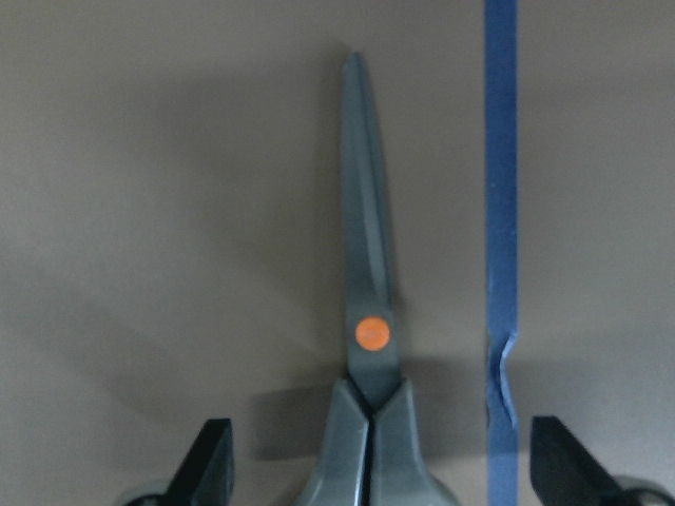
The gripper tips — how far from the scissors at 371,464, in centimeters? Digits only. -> 1.6
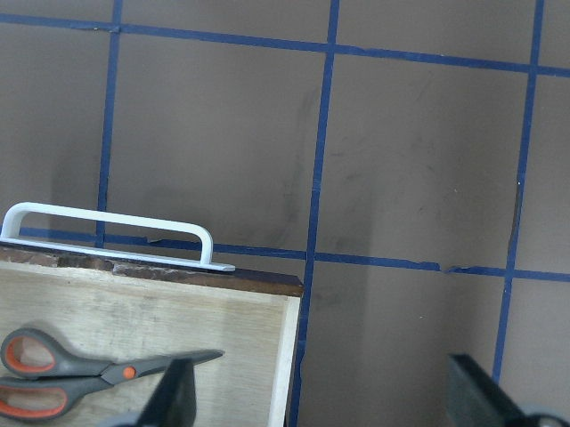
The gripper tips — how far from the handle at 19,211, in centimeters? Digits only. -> 28.9
